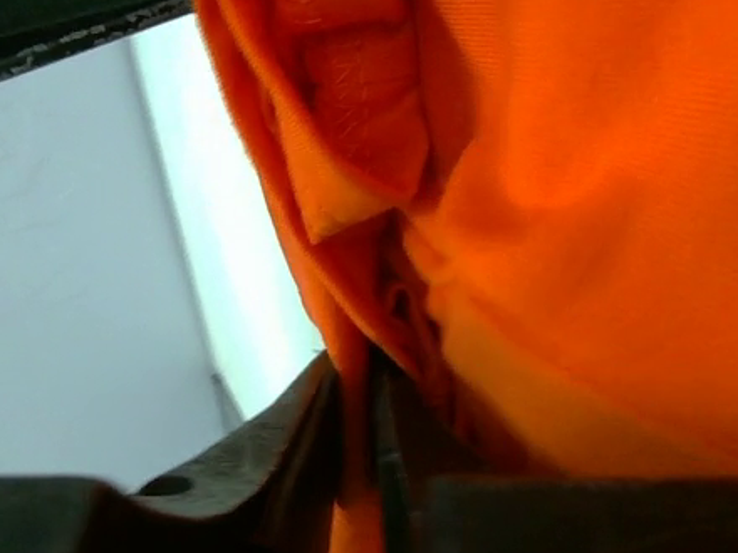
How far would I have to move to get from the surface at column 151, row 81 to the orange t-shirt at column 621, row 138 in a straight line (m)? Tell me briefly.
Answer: About 0.446 m, straight-line.
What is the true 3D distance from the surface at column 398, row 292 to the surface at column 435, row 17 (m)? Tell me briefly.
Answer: roughly 0.049 m
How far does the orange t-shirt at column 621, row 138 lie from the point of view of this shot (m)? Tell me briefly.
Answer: 0.072 m.
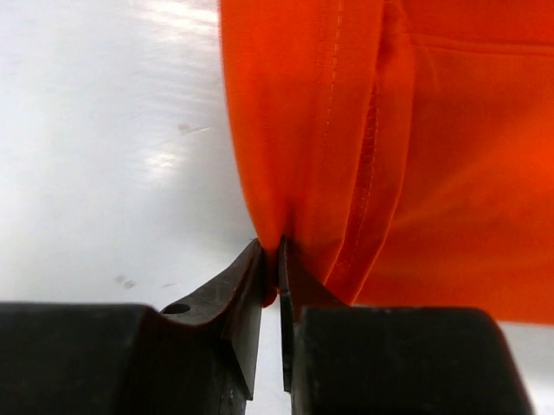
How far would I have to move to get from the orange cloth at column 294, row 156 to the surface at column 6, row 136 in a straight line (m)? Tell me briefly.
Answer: About 0.121 m, straight-line.
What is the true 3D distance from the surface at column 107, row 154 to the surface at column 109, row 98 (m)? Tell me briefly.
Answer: roughly 0.022 m
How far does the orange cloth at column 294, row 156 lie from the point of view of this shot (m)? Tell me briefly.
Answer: 0.137 m.
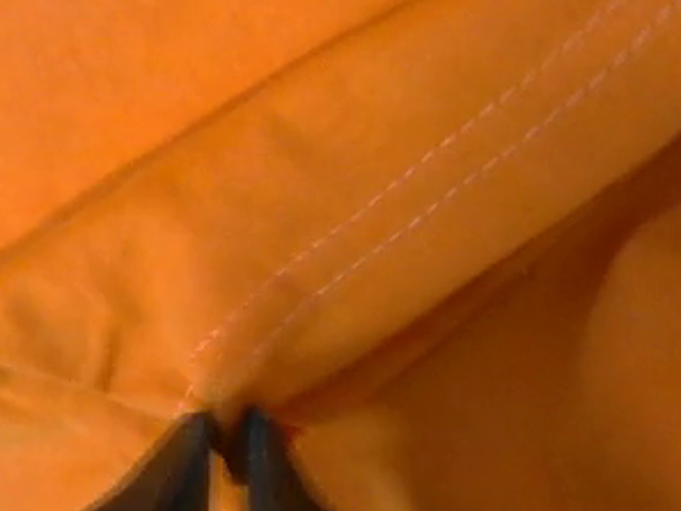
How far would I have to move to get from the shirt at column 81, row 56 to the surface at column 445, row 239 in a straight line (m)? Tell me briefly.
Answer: About 0.068 m, straight-line.
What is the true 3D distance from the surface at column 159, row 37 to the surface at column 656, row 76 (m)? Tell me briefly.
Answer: roughly 0.075 m
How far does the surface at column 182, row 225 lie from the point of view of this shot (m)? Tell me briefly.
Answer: 0.151 m.
